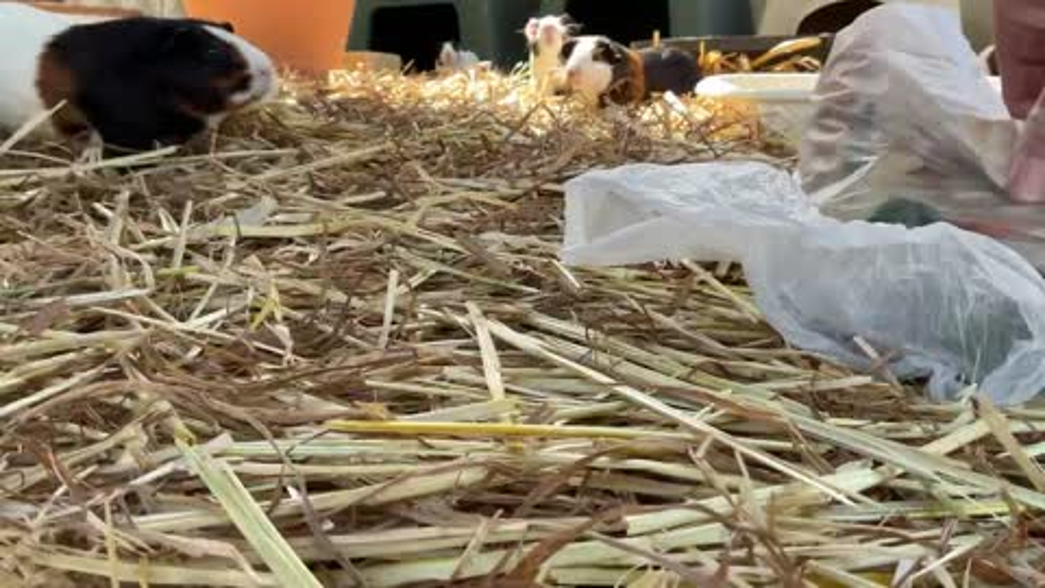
<question>Answer this for the image: the brown and white guinea pig at pixel column 625, row 70 closer to the camera than the white plastic container?
A: Yes
B: No</question>
<answer>B</answer>
<question>Is the white guinea pig at pixel column 547, row 51 farther from the camera than the surface at column 253, row 343?
A: Yes
B: No</question>
<answer>A</answer>
<question>What distance separates the surface at column 327, row 40 from the camera?
A: 3.87 metres
B: 2.35 metres</question>
<answer>B</answer>
